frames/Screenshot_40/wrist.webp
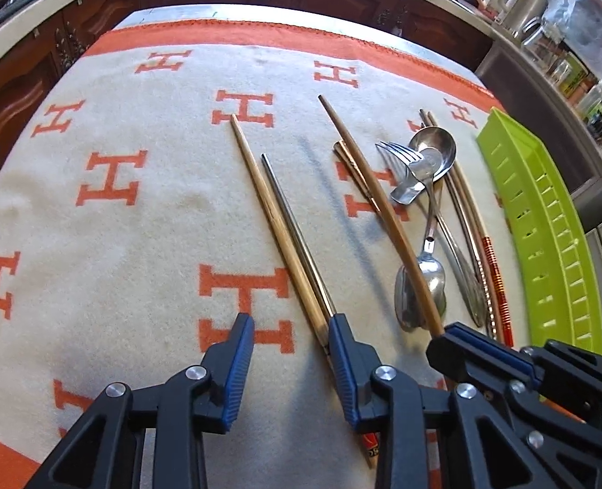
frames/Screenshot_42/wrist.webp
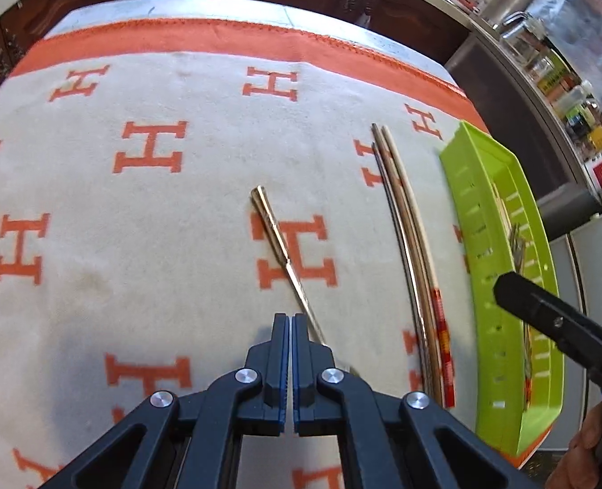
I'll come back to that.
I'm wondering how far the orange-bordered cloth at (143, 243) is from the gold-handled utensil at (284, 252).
3.1 inches

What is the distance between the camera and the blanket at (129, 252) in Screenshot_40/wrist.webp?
5.0 inches

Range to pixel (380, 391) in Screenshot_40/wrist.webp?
2.9 inches

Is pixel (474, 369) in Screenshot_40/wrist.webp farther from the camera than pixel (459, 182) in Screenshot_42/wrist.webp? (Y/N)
N

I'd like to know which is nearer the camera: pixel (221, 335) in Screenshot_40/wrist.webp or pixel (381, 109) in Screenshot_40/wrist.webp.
pixel (221, 335) in Screenshot_40/wrist.webp

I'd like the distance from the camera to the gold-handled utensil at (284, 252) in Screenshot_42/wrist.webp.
6.1 inches

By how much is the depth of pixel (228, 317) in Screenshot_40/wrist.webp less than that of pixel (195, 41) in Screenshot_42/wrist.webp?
2.9 inches

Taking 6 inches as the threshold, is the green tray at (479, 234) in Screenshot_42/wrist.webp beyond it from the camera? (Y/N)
Y

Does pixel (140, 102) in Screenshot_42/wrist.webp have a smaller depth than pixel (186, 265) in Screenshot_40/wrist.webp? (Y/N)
N

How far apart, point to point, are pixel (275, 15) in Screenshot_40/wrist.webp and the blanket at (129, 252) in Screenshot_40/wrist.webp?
15.4 inches

